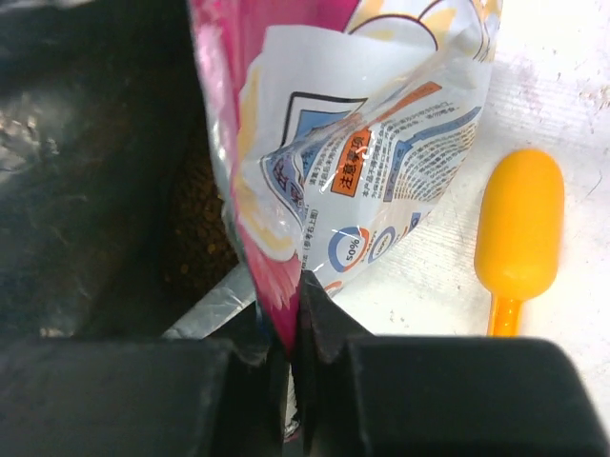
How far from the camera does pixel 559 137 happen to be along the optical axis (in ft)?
0.928

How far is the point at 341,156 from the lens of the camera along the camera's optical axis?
5.94 inches

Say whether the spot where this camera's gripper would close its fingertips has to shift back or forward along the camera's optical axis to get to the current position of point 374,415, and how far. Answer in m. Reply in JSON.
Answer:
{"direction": "back", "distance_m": 0.117}

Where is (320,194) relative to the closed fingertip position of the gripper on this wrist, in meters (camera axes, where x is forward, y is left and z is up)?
(0.005, -0.010, 0.032)

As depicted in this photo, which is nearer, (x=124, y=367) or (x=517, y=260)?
(x=124, y=367)

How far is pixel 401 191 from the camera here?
0.190m

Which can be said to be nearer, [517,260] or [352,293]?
[517,260]

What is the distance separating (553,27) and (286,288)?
0.979 ft

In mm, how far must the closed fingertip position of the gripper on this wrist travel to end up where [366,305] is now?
259

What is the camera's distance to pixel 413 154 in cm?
17.9

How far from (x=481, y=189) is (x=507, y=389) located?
1.044 ft

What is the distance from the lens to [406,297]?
1.211ft

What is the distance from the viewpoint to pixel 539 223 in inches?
10.95

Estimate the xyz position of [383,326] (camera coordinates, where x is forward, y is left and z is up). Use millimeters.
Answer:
(388, -84, -103)

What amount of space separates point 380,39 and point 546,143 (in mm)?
239

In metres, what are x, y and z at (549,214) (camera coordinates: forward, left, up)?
(0.279, -0.185, 0.009)

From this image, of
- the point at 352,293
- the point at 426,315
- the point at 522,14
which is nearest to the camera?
the point at 522,14

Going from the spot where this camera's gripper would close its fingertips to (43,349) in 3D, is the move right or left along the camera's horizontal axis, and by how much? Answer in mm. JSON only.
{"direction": "left", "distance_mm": 20}

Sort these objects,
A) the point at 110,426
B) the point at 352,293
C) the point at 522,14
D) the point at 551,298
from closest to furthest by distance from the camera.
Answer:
the point at 110,426 → the point at 522,14 → the point at 551,298 → the point at 352,293

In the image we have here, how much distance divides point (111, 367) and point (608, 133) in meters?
0.345

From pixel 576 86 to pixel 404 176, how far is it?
19.0 cm

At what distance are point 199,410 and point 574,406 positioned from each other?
3.1 cm

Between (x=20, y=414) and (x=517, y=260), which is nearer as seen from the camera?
(x=20, y=414)

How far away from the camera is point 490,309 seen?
1.073 feet

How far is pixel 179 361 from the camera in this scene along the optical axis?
1.26 inches

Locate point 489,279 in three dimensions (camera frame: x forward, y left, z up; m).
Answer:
(0.297, -0.149, -0.042)

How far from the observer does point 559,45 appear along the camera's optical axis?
270 mm
